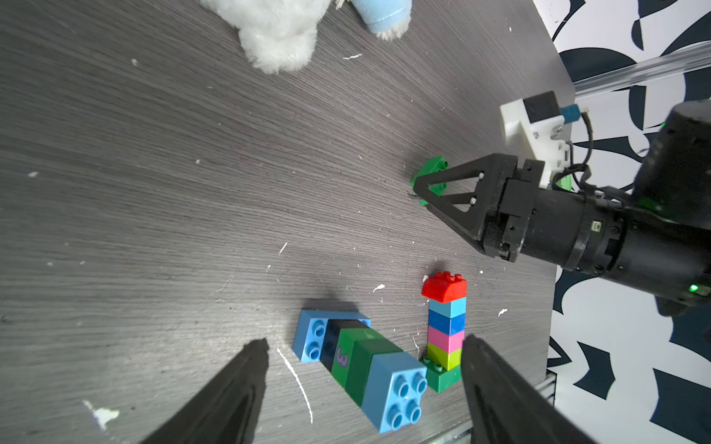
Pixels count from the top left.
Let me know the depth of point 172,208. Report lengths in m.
Maybe 0.15 m.
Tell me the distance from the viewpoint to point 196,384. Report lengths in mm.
Looks like 165 mm.
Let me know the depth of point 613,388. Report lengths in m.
Roughly 0.57 m from the viewpoint.
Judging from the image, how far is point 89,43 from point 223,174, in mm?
About 86 mm.
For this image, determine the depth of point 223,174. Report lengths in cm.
The depth is 17 cm.
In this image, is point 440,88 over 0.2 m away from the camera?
Yep
